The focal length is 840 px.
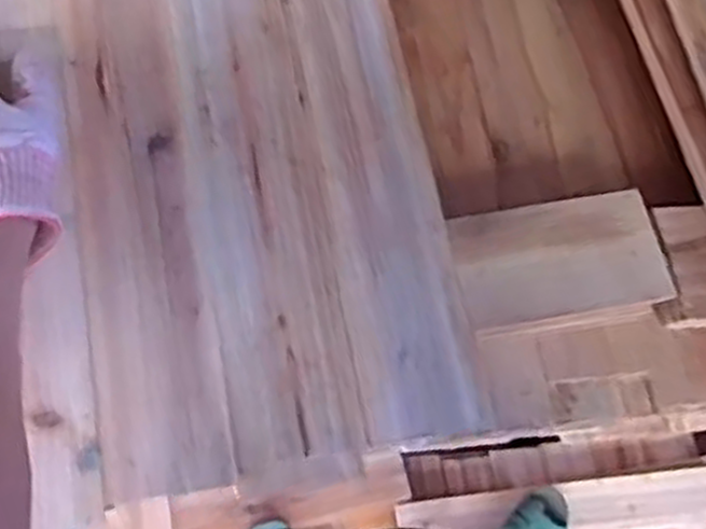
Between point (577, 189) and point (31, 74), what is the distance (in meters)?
0.419

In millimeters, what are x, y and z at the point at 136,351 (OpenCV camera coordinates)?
(-136, 54, 517)

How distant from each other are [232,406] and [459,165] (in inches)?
10.37

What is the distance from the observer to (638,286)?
64.0cm

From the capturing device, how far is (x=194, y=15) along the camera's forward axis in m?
0.574

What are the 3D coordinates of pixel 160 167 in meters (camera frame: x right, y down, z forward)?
(-0.130, -0.065, 0.546)

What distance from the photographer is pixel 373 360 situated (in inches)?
21.89

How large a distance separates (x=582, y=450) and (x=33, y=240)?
1139 millimetres

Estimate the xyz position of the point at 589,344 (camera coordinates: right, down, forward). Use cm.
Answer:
(16.2, 5.3, 66.2)

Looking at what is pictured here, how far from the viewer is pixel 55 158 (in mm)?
509

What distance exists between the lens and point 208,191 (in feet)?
1.809

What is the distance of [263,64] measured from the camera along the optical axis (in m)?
0.581

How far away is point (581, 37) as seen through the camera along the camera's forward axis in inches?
28.21

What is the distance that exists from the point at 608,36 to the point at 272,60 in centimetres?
29.2

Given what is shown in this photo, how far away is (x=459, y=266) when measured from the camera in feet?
1.975

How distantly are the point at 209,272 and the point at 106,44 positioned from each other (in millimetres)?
179

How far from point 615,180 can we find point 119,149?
0.383 meters

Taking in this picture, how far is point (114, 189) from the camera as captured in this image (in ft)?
1.752
